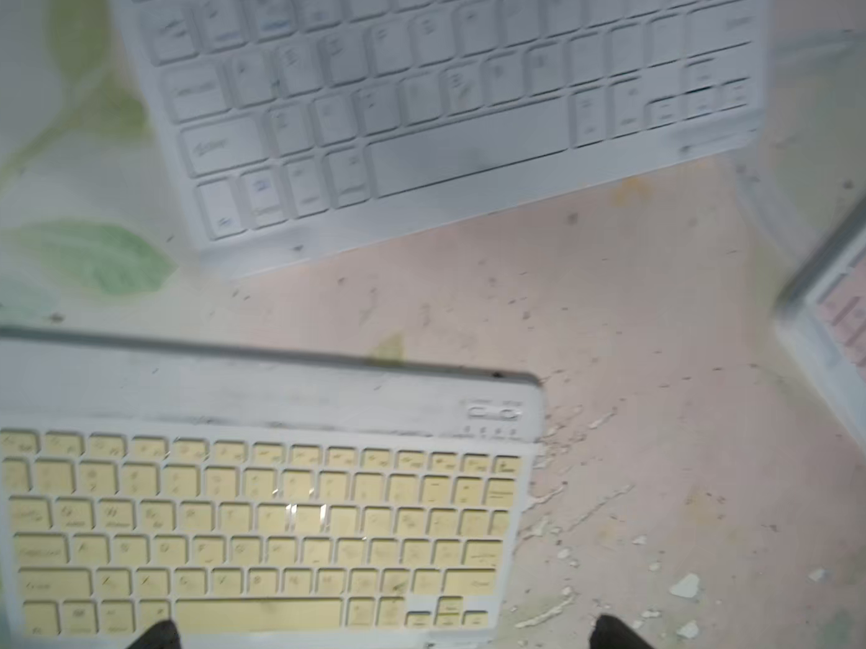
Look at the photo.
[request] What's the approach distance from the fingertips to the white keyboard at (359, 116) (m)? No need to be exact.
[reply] 0.12 m.
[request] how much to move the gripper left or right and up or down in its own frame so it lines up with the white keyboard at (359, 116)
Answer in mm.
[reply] Left: 10 mm / up: 102 mm.
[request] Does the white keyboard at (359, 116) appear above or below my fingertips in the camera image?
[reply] Above.
